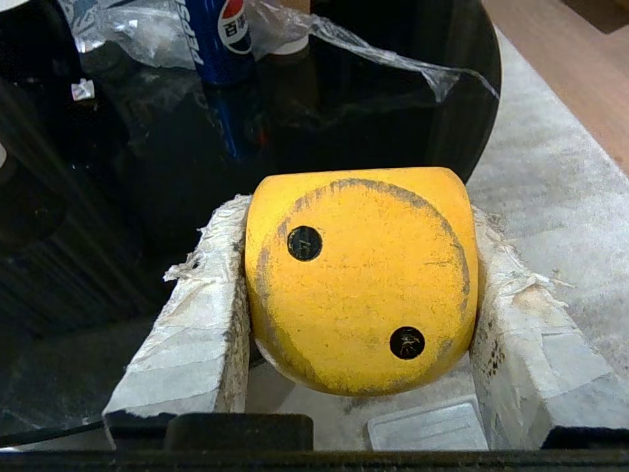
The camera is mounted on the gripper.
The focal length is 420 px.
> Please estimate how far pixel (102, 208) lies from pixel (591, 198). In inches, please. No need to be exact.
36 in
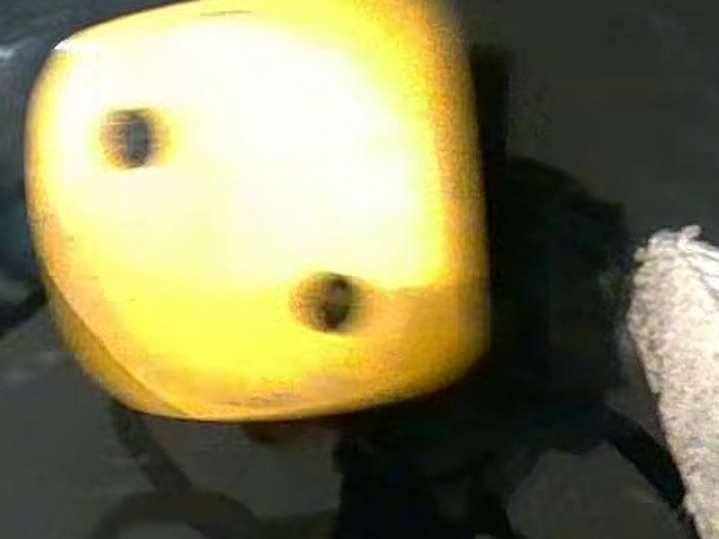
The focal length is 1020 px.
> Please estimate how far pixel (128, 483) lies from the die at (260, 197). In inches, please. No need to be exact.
3 in
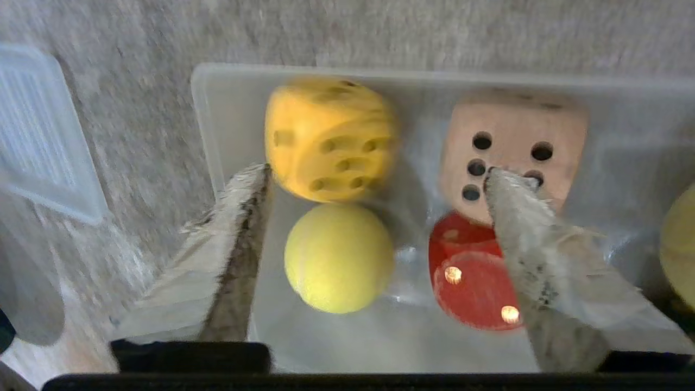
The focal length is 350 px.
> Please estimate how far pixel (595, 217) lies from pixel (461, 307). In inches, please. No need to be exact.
3 in
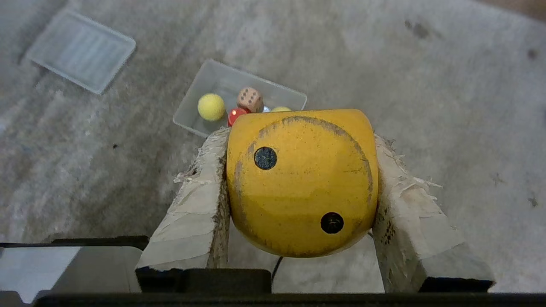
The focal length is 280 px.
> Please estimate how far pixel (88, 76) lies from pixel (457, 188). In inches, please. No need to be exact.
39 in
